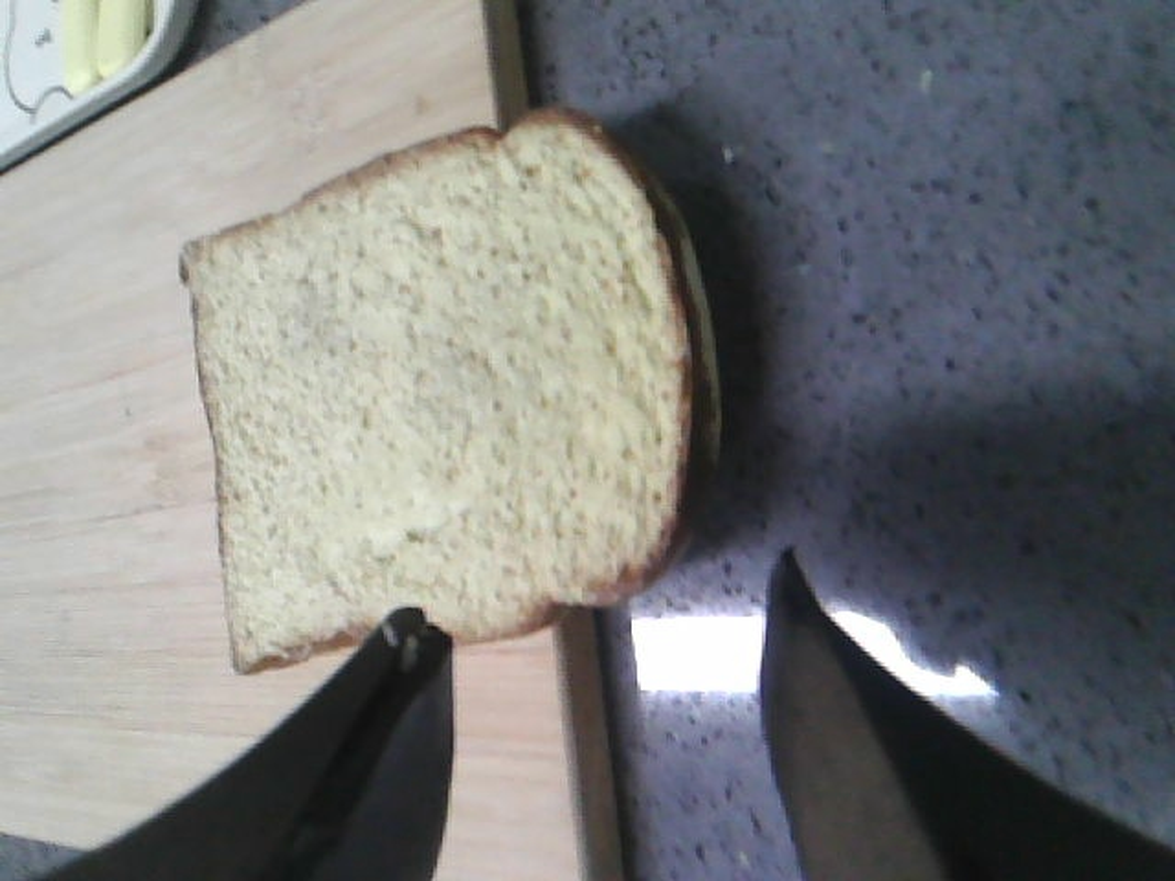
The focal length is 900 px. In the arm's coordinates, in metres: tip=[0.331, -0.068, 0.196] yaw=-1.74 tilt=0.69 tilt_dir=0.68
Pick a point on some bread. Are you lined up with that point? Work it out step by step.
Bread: at (443, 347)
Where the gripper would land, going straight down: (825, 594)
Error right in the picture ~ -0.073 m
Error up in the picture ~ 0.055 m
Picture right, in the arm's axes = (cos(yaw), sin(yaw)) = (cos(-1.74), sin(-1.74)) = (-0.168, -0.986)
Picture up, in the arm's axes = (-sin(yaw), cos(yaw)) = (0.986, -0.168)
Move = error right * picture right + error up * picture up = -0.073 * (-0.168, -0.986) + 0.055 * (0.986, -0.168) = (0.066, 0.063) m
Goal = tip + move = (0.331, -0.068) + (0.066, 0.063) = (0.397, -0.005) m
Length of the move = sqrt(0.066**2 + 0.063**2) = 0.091 m
Lined up (within 0.02 m)? 0.091 >= 0.02, so no
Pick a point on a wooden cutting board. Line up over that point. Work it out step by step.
Wooden cutting board: at (123, 707)
Where the gripper would land, going straight down: (825, 594)
Error right in the picture ~ -0.225 m
Error up in the picture ~ -0.044 m
Picture right, in the arm's axes = (cos(yaw), sin(yaw)) = (cos(-1.74), sin(-1.74)) = (-0.168, -0.986)
Picture up, in the arm's axes = (-sin(yaw), cos(yaw)) = (0.986, -0.168)
Move = error right * picture right + error up * picture up = -0.225 * (-0.168, -0.986) + (-0.044) * (0.986, -0.168) = (-0.006, 0.229) m
Goal = tip + move = (0.331, -0.068) + (-0.006, 0.229) = (0.325, 0.161) m
Length of the move = sqrt((-0.006)**2 + 0.229**2) = 0.229 m
Lined up to begin with (within 0.02 m)? 0.229 >= 0.02, so no
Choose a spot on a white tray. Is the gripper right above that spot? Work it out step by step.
White tray: at (39, 109)
Where the gripper would land, going straight down: (825, 594)
Error right in the picture ~ -0.296 m
Error up in the picture ~ 0.174 m
Picture right, in the arm's axes = (cos(yaw), sin(yaw)) = (cos(-1.74), sin(-1.74)) = (-0.168, -0.986)
Picture up, in the arm's axes = (-sin(yaw), cos(yaw)) = (0.986, -0.168)
Move = error right * picture right + error up * picture up = -0.296 * (-0.168, -0.986) + 0.174 * (0.986, -0.168) = (0.221, 0.263) m
Goal = tip + move = (0.331, -0.068) + (0.221, 0.263) = (0.552, 0.195) m
Length of the move = sqrt(0.221**2 + 0.263**2) = 0.344 m
Lined up (within 0.02 m)? 0.344 >= 0.02, so no
